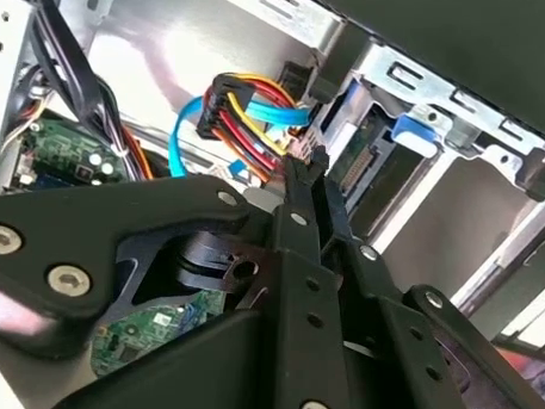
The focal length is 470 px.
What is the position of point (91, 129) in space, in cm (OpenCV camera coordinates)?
(-9.8, -4.0, 25.4)

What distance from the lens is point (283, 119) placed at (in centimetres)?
22.2

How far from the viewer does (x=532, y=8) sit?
5.67 inches

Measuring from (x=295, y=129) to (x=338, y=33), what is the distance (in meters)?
0.10

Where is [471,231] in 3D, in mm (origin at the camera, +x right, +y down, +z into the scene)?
(103, 14, 244)

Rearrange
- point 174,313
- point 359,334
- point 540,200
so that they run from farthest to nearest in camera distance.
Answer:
point 174,313, point 540,200, point 359,334

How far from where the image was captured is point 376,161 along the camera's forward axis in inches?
7.47

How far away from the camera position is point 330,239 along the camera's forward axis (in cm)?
12.8

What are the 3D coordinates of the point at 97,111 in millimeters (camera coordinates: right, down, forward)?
(-93, -49, 252)

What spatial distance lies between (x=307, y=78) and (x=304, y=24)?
5.77 inches

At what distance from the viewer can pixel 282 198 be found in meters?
0.13

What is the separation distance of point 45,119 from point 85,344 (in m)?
0.28

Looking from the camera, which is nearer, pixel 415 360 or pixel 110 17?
pixel 415 360

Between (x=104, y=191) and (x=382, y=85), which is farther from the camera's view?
(x=382, y=85)

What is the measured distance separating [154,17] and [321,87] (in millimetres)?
191

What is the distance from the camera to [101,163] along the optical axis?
33.0 centimetres

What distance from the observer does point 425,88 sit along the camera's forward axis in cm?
15.9

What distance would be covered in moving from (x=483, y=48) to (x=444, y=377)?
0.11 meters

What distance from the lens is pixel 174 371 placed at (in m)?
0.07

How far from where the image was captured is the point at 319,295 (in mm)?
90

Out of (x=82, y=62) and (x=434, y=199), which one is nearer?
(x=82, y=62)

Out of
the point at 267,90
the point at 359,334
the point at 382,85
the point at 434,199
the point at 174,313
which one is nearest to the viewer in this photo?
the point at 359,334

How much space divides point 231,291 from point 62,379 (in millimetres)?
50
